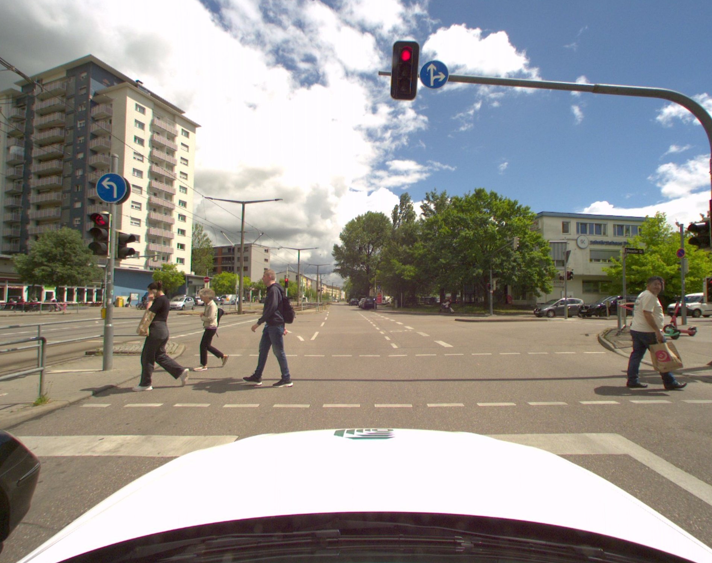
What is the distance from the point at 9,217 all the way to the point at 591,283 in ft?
309

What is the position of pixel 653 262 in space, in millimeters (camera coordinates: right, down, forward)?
(29066, -1813, 35194)

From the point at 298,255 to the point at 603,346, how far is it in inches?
2133

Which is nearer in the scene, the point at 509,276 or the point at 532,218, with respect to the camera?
the point at 509,276

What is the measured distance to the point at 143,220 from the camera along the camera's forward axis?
6367cm

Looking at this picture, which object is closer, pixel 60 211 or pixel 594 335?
pixel 594 335

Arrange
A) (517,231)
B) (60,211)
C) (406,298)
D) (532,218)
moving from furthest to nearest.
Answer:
1. (60,211)
2. (406,298)
3. (532,218)
4. (517,231)

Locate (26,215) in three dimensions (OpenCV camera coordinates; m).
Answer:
(-60.33, -11.98, 67.96)

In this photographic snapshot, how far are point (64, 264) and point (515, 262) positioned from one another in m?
48.3

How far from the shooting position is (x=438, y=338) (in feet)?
41.2

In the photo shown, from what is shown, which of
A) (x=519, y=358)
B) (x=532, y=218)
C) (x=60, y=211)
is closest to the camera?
(x=519, y=358)

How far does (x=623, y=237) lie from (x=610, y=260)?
3020mm

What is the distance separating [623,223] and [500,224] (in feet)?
55.8

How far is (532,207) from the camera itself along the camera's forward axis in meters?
35.0

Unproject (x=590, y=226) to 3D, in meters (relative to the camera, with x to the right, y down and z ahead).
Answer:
(26.16, -6.00, 40.32)

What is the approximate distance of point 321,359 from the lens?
857 cm

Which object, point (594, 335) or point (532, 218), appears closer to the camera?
point (594, 335)

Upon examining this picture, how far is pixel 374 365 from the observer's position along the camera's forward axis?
7699 millimetres

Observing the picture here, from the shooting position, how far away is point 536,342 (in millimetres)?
10832

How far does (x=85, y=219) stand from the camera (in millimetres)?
61619

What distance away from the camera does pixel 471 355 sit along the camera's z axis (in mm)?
8827

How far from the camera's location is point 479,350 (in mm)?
9590

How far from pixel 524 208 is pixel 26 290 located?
58.6 meters
